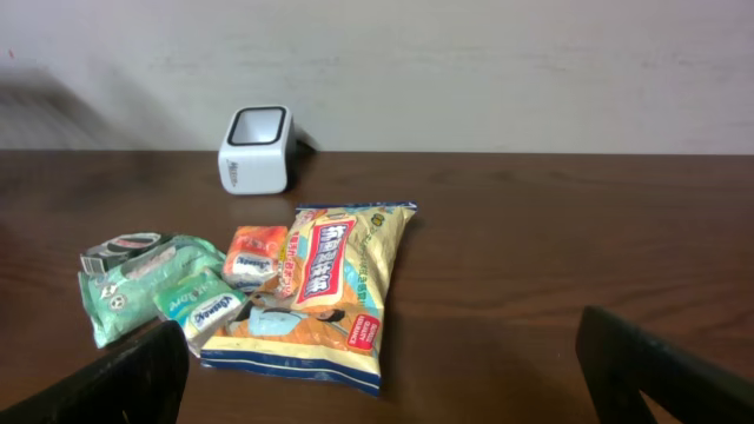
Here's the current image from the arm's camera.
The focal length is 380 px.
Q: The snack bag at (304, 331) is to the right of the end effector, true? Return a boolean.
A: False
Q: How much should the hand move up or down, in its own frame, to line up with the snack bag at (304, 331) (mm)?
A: Down: 119 mm.
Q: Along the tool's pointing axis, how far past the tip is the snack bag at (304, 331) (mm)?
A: About 138 mm.
